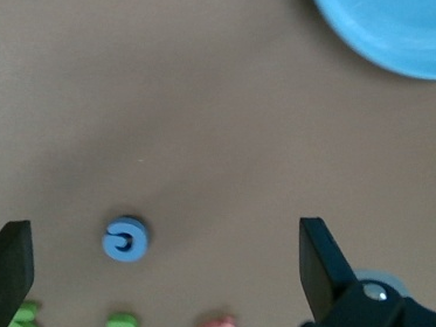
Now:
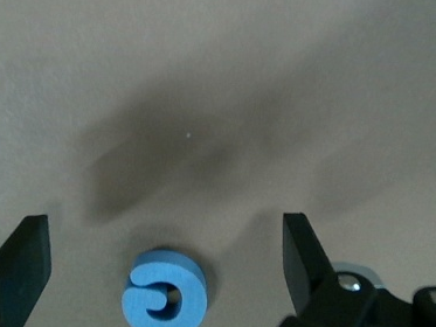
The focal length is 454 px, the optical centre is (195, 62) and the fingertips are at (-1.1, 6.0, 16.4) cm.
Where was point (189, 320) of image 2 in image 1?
[138, 252]
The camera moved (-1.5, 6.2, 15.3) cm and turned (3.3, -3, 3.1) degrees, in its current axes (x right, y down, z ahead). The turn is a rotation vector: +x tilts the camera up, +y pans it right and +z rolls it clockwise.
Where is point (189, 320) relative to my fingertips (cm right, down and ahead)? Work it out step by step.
Match in image 1: (138, 252)
Lens distortion: small
Corrected for the turn = (138, 252) rotated by (-3.3, 3, -3.1) degrees = (172, 285)
Shift in y = 285 - 320 = -35 px
Pixels from centre = 285 - 62 = 223 px
Depth = (focal length * move down - pixels from centre * move ahead) / shift = (454 * 6.2 - 223 * 15.3) / (-35) = (2814.8 - 3411.9) / (-35) = -597.1 / (-35) = 17.1 cm
Right of the camera = (x - centre x) * depth / focal length = (189 - 195) * 17.1 / 454 = -0.2 cm
Down from the camera = (y - centre y) * depth / focal length = (320 - 62) * 17.1 / 454 = 9.7 cm
Offset = (right, down, depth) - fingertips = (-0.2, 9.7, 17.1) - (-1.1, 6.0, 16.4) = (0.9, 3.7, 0.7) cm
Between the fingers? no
